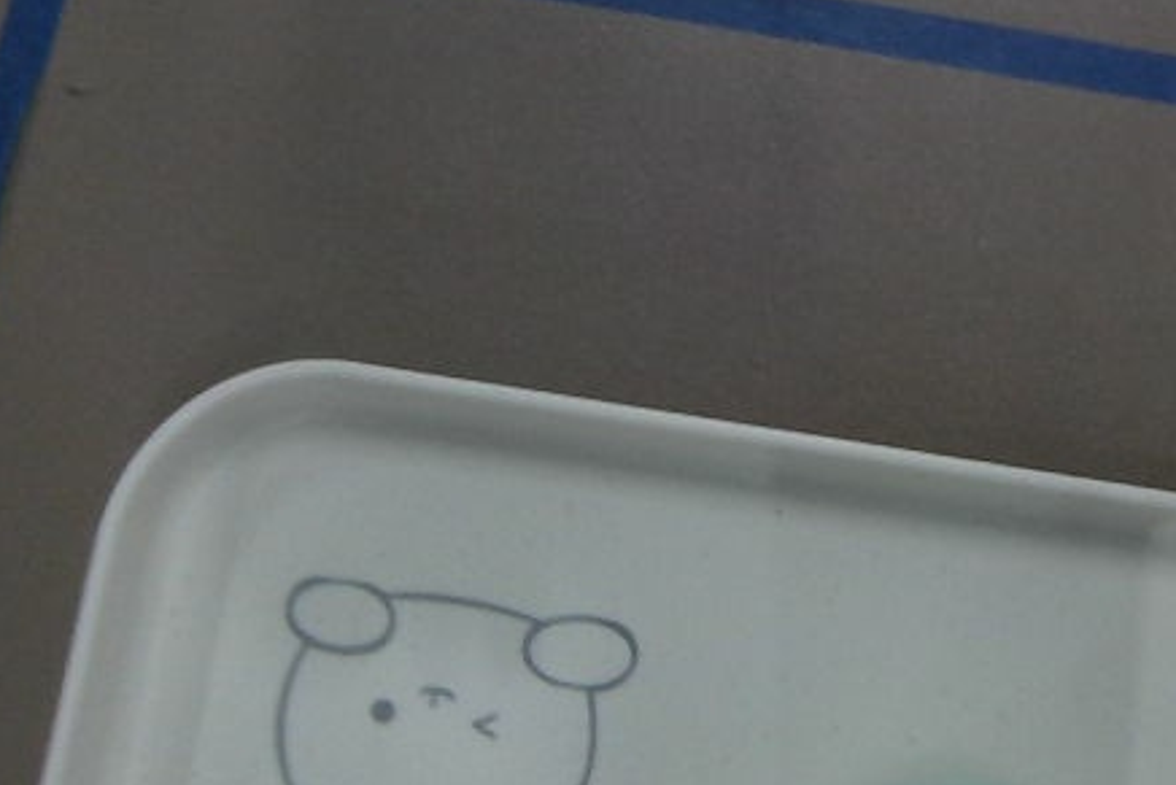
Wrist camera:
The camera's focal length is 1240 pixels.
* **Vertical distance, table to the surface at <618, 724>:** 0 millimetres
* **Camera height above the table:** 226 millimetres
